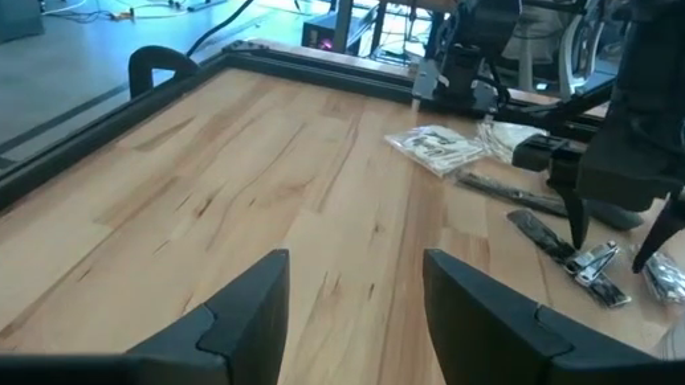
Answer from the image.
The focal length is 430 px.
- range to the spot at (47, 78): 255.1 centimetres
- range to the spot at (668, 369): 4.2 centimetres
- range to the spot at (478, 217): 43.5 centimetres
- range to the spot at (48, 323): 26.4 centimetres
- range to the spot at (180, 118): 52.3 centimetres
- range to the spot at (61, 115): 220.7 centimetres
